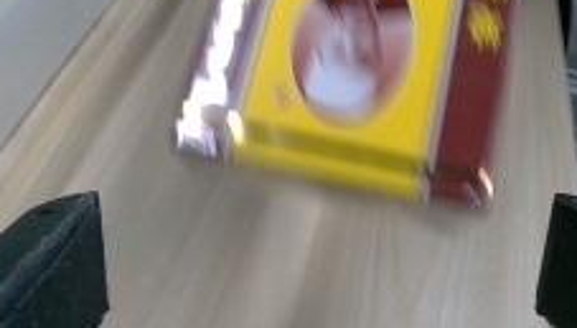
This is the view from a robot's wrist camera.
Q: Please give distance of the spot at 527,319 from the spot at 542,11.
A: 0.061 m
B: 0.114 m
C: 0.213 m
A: C
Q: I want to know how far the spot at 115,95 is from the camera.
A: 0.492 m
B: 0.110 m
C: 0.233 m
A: C
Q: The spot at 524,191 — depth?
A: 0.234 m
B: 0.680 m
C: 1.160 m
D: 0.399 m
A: A
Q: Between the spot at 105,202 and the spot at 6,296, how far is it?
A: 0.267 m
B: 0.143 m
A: B
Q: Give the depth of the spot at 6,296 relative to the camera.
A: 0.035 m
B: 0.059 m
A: B
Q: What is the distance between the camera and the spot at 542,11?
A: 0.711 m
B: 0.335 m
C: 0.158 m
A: B
